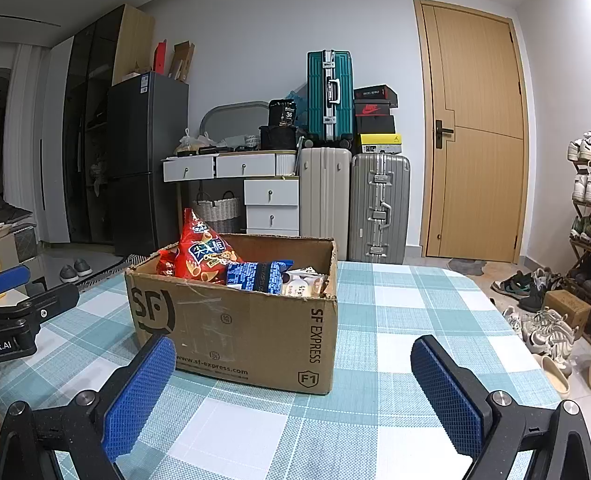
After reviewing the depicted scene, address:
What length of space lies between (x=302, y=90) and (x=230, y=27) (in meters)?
1.042

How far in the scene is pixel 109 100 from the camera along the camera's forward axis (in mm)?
2000

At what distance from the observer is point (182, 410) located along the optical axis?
22.1cm

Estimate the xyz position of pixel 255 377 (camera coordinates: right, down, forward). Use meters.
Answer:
(-0.039, 0.132, 0.254)

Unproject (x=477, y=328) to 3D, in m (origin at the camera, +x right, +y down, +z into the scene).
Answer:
(0.271, 0.127, 0.349)

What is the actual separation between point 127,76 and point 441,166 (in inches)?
112.92

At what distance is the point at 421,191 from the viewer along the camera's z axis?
2.303 meters

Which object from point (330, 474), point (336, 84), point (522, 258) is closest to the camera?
point (330, 474)

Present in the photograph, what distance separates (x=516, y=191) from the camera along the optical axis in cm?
212.2

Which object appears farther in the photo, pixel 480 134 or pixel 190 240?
pixel 480 134

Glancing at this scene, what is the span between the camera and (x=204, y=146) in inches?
92.84

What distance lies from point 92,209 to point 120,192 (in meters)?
0.540

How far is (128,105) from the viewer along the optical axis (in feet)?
6.510

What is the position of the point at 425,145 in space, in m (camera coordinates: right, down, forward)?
(1.109, -0.824, 2.211)

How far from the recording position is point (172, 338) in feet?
0.866

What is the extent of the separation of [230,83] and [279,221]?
1449 millimetres

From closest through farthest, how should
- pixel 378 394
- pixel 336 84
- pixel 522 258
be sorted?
1. pixel 378 394
2. pixel 336 84
3. pixel 522 258

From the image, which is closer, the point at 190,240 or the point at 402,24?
the point at 190,240

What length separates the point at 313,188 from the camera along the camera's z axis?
1.945m

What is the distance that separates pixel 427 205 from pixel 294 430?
2448mm

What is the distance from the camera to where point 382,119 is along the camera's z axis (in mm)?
1882

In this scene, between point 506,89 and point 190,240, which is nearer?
point 190,240

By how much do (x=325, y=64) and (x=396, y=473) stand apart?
7.206ft
